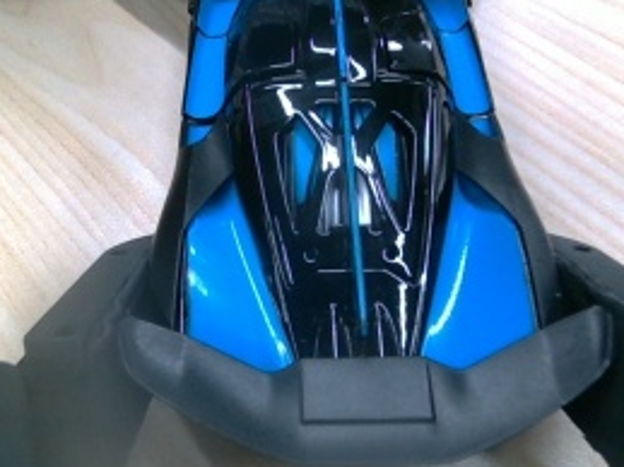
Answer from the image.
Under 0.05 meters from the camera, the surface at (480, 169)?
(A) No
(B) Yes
A
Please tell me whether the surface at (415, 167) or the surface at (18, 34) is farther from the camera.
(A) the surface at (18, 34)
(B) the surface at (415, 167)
A
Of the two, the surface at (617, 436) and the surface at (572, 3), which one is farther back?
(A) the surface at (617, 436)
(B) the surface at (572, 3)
B
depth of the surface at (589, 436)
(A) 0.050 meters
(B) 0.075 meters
B
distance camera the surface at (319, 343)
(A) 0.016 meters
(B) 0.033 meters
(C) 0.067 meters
C
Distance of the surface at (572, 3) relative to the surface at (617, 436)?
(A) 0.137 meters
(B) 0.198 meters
A
